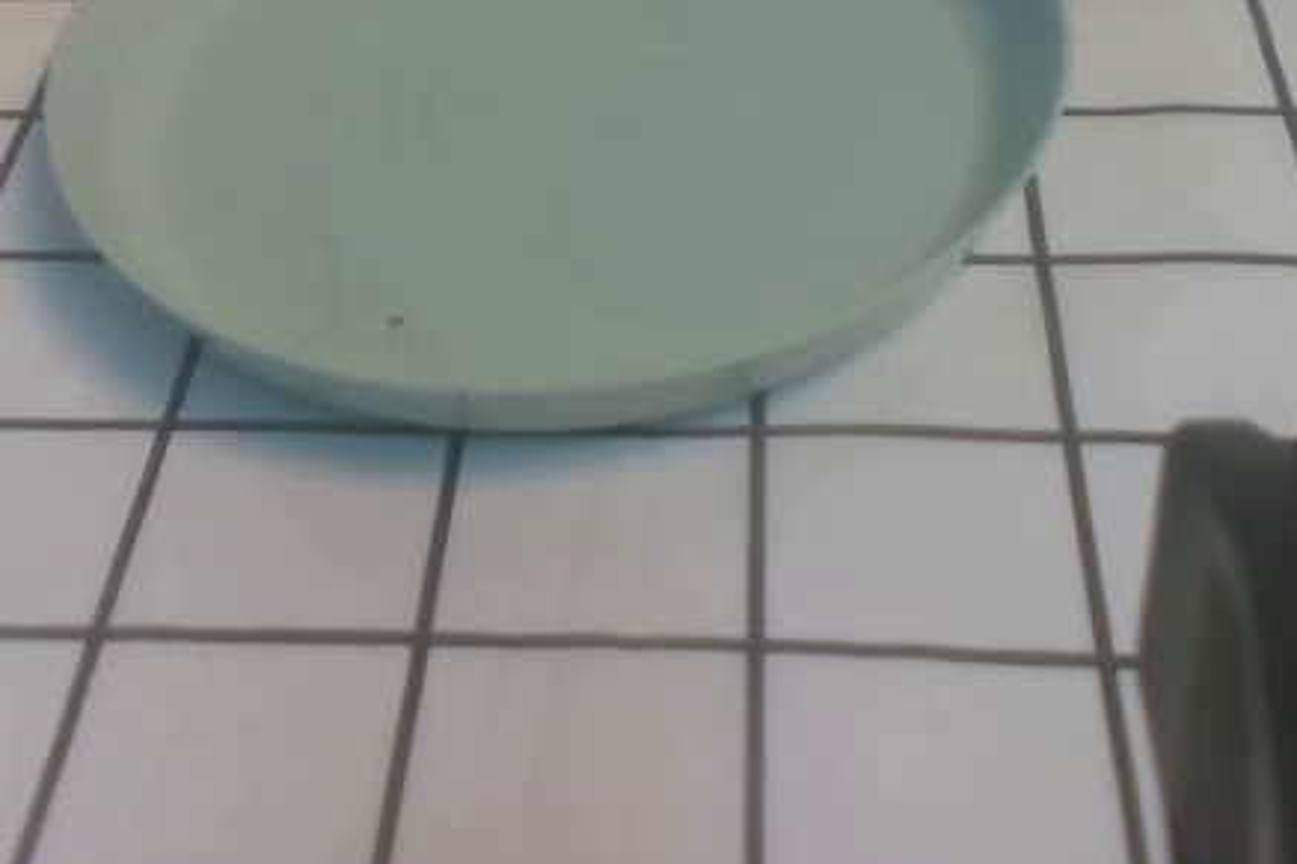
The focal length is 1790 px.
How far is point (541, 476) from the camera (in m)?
0.301
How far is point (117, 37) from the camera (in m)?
0.374
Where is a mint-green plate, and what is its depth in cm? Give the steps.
Position in the image: (529, 99)
Opposite edges: (48, 97), (1058, 97)
Apparent size = 1058 - 48 = 1010 px
True size ~ 19.5 cm
Distance from the camera = focal length * true size / apparent size = 1790 * 19.5 / 1010 = 34.6 cm
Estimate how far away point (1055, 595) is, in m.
0.276
